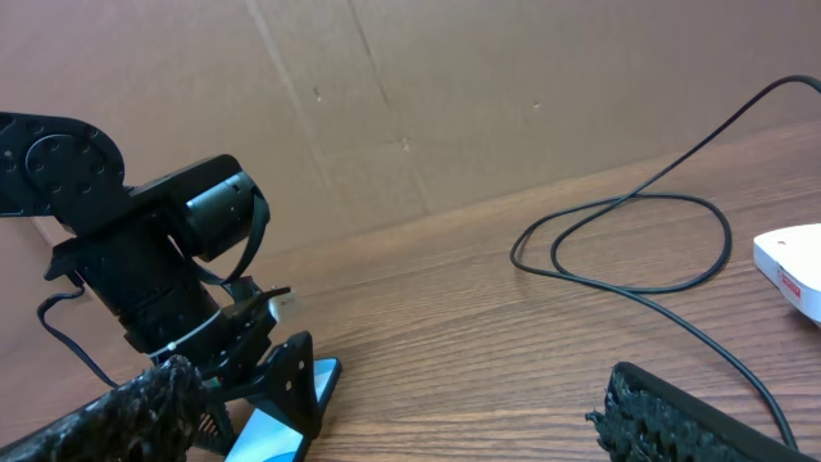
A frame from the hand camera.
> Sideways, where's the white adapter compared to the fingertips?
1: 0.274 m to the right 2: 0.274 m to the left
1
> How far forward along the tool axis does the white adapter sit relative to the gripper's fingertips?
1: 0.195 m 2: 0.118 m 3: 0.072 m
1
